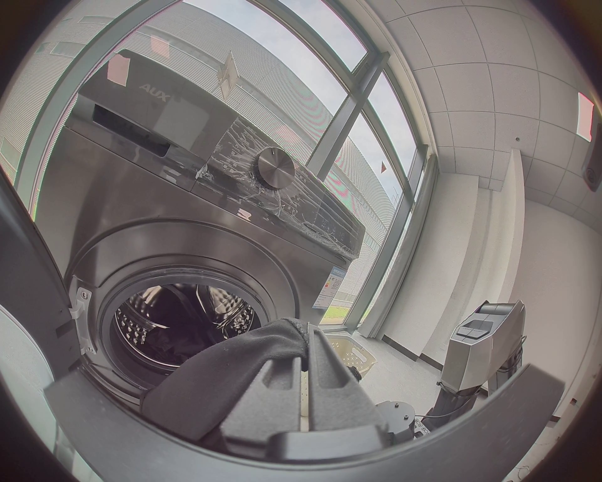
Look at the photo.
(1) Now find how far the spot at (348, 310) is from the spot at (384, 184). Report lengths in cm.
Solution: 161.0 centimetres
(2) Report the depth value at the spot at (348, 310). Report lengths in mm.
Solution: 1981 millimetres
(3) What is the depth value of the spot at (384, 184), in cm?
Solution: 162.9 centimetres
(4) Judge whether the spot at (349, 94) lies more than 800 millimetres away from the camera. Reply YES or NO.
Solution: YES
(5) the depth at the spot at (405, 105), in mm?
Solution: 1406 millimetres
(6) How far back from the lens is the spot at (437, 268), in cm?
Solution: 174.9 centimetres
